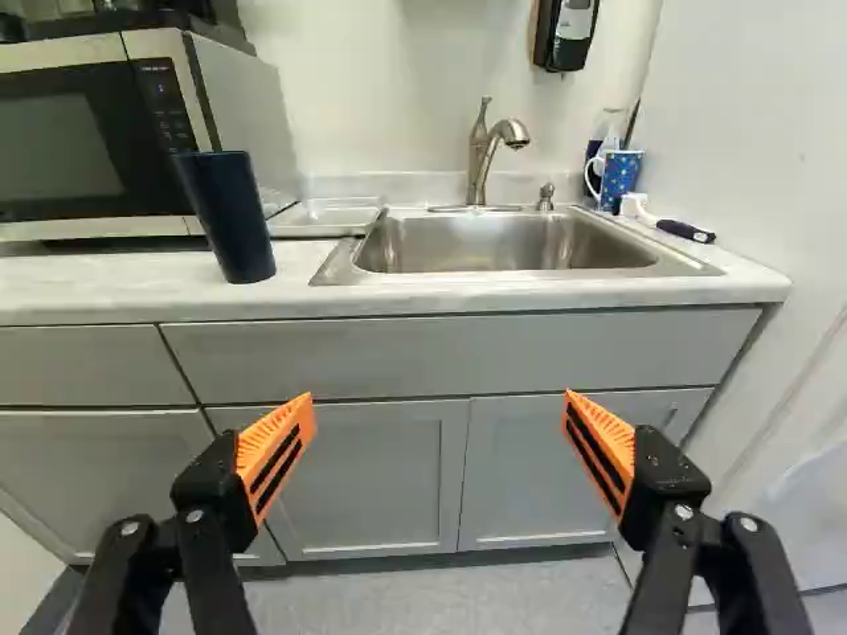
**Of the blue mug and the plain dark navy cup, which sits deeper in the scene?**
blue mug

**Need the plain dark navy cup's length. Report lengths in metres.**
0.169

